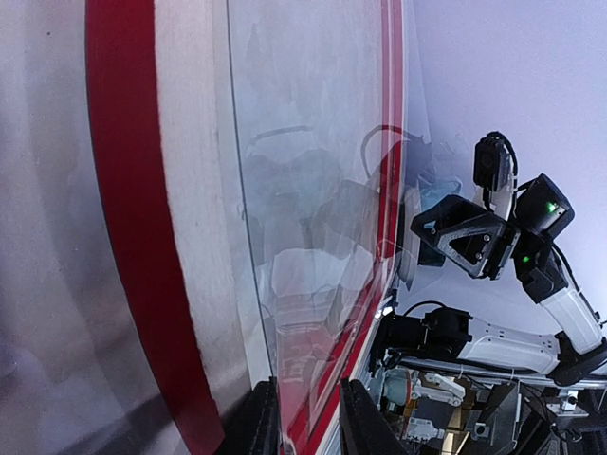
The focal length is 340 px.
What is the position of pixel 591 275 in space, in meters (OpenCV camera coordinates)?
(0.666, 0.109, 0.572)

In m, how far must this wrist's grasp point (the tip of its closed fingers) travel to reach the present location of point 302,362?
0.094

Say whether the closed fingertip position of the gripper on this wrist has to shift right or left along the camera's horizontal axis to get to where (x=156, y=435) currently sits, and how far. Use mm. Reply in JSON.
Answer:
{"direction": "left", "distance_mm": 44}

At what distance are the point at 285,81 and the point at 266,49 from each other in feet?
0.063

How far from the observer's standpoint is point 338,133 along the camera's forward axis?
0.193 m

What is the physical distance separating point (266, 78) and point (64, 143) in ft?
0.255

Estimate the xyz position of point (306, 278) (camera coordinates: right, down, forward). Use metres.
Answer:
(0.001, 0.026, 0.172)

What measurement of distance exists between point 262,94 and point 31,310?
9.4 centimetres

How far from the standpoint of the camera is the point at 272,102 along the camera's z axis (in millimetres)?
116

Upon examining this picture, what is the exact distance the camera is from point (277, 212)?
0.132m

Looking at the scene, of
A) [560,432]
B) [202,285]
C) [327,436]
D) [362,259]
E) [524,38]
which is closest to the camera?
[202,285]

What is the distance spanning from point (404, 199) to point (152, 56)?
58.7 cm

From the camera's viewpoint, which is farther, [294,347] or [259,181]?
[294,347]

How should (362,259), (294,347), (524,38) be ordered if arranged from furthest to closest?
(524,38) > (362,259) > (294,347)

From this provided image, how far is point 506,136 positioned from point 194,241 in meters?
0.701

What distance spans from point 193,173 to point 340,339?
0.784 ft

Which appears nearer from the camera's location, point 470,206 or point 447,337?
point 470,206

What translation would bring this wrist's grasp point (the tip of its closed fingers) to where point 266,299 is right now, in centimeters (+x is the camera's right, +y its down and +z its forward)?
(-1.6, -2.2, 3.9)

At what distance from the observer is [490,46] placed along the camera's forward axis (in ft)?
1.740

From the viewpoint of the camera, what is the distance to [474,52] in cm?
54.9

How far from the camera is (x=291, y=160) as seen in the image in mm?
138

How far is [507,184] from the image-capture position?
0.309 m

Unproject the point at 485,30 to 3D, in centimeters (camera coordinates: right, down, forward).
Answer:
(36.3, -39.7, 52.3)

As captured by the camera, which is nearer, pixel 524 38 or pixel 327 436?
pixel 327 436

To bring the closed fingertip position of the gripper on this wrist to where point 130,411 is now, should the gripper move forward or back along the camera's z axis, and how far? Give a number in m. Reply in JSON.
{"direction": "back", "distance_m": 0.026}

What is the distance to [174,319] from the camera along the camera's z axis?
0.201 feet

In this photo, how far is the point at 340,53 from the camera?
0.179 metres
